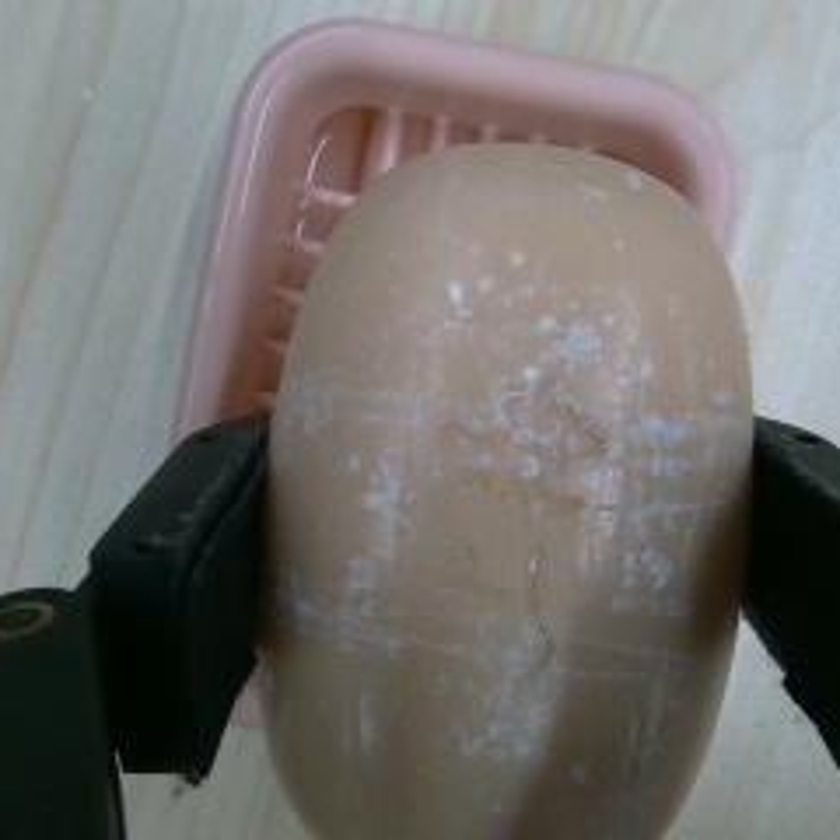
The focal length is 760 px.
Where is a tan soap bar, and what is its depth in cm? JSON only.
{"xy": [509, 502], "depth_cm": 7.5}
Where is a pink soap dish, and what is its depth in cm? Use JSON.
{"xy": [365, 96], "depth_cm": 13.1}
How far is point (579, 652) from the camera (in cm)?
7.5
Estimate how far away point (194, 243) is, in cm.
15.7
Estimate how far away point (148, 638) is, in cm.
6.7
